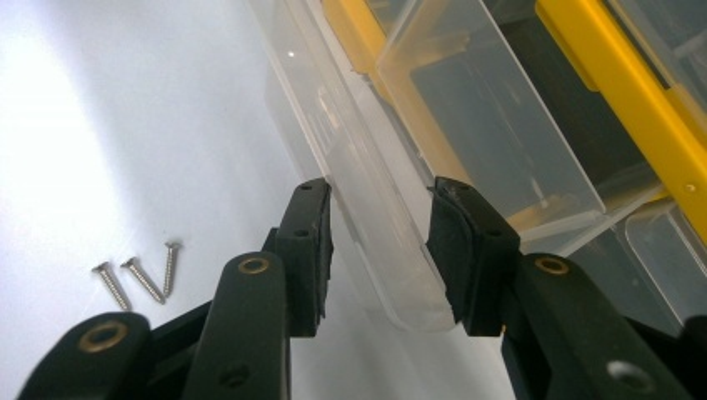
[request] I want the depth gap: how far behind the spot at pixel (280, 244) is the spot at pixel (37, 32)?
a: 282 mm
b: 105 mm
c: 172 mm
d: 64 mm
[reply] b
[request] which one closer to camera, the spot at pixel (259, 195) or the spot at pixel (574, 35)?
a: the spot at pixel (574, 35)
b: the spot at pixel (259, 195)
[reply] a
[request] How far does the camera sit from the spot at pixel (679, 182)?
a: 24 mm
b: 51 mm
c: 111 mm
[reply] c
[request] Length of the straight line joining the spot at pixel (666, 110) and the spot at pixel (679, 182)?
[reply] 22 mm
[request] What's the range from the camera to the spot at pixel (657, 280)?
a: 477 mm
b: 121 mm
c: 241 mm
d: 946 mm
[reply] b
